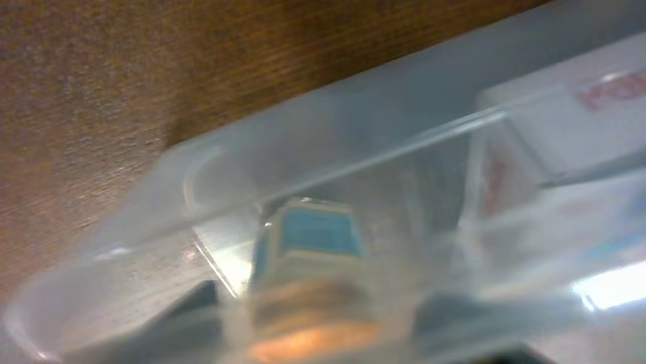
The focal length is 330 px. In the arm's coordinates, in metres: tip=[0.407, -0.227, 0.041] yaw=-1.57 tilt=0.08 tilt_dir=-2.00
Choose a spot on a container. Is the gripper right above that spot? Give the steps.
Container: pixel (364, 146)
Where the gripper would land: (313, 205)
Gap right in the picture ~ 0.020 m
Gap up in the picture ~ 0.027 m
Picture right, in the arm's axes = (cos(yaw), sin(yaw)) = (cos(-1.57), sin(-1.57)) = (0.001, -1.000)
Picture up, in the arm's axes = (-sin(yaw), cos(yaw)) = (1.000, 0.001)
Move = gap right * picture right + gap up * picture up = 0.020 * (0.001, -1.000) + 0.027 * (1.000, 0.001) = (0.027, -0.020) m
New position = tip + move = (0.407, -0.227) + (0.027, -0.020) = (0.434, -0.247) m
Length of the move = sqrt(0.027**2 + (-0.020)**2) = 0.034 m
Lined up (within 0.02 m)? 0.034 >= 0.02, so no
